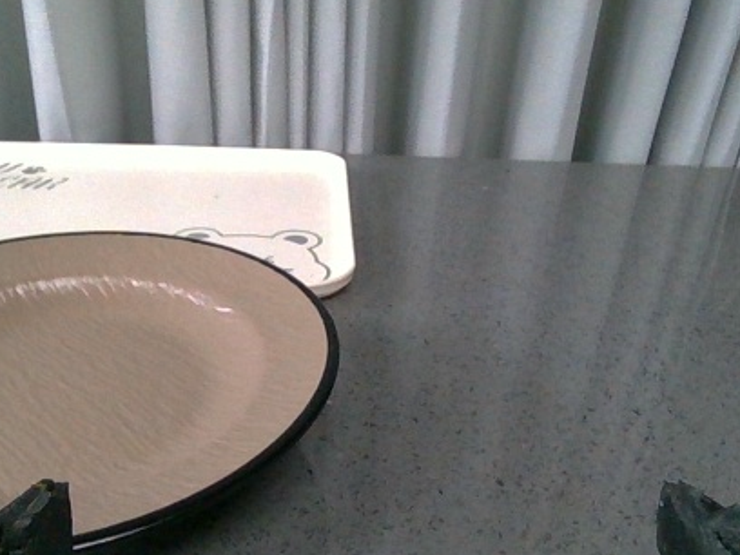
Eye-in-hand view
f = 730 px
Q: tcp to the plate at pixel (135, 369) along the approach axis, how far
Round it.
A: That'd be 0.20 m.
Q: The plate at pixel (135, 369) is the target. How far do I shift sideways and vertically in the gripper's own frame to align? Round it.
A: Move 0.08 m left and 0.10 m down.
